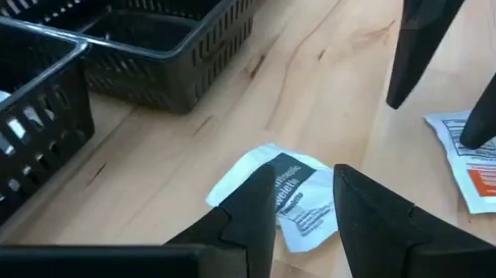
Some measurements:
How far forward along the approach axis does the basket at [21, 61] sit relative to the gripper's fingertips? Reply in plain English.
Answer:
Looking down the gripper's axis, the fingertips are behind the basket at [21, 61] by 0.069m.
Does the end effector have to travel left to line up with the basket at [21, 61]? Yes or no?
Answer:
yes
